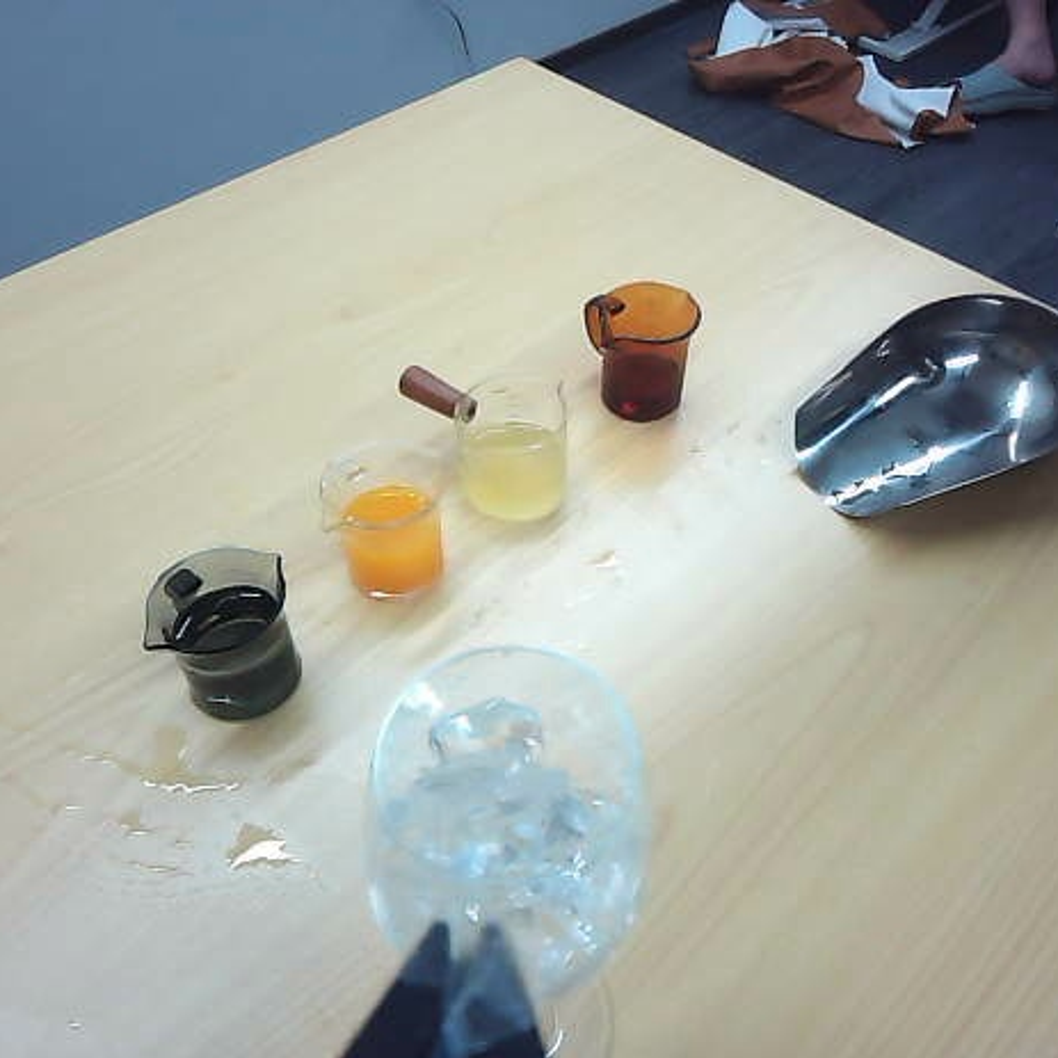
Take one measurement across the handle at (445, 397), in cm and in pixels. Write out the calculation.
True size ≈ 4.8 cm
Edge pixels: (401, 375), (474, 412)
Size in the image = sqrt((474 - 401)^2 + (412 - 375)^2) = 82 px
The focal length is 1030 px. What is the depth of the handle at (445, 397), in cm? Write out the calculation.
Depth = focal length * true size / size in the image = 1030 * 4.8 / 82 = 60.3 cm
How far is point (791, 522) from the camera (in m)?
0.57
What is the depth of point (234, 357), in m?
0.66
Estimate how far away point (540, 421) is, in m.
0.58
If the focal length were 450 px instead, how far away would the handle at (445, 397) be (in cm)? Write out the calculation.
Depth = focal length * true size / size in the image = 450 * 4.8 / 82 = 26.3 cm
